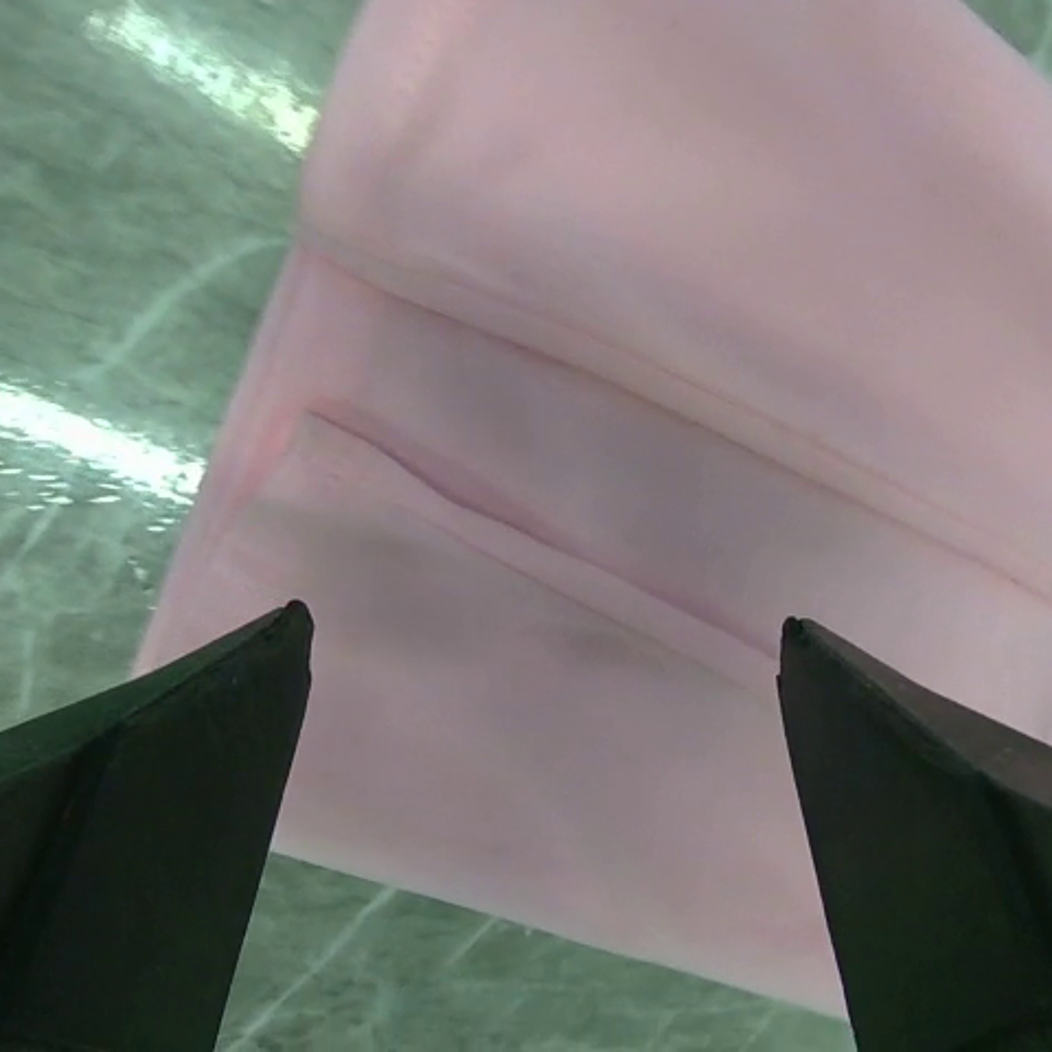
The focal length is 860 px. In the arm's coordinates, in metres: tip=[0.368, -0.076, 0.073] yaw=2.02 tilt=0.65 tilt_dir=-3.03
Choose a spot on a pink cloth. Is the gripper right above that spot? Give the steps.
Pink cloth: at (695, 323)
Spot straight below the gripper: (495, 538)
Gap right in the image ≈ 0.046 m
Gap up in the image ≈ 0.050 m
Image right, in the arm's axes = (cos(yaw), sin(yaw)) = (cos(2.02), sin(2.02)) = (-0.434, 0.901)
Image up, in the arm's axes = (-sin(yaw), cos(yaw)) = (-0.901, -0.434)
Move = gap right × image right + gap up × image up = 0.046 × (-0.434, 0.901) + 0.050 × (-0.901, -0.434) = (-0.065, 0.020) m
Target = tip + move = (0.368, -0.076) + (-0.065, 0.020) = (0.303, -0.056) m
Distance to move = √((-0.065)² + 0.020²) = 0.068 m
Lined up (within 0.02 m)? 0.068 ≥ 0.02, so no
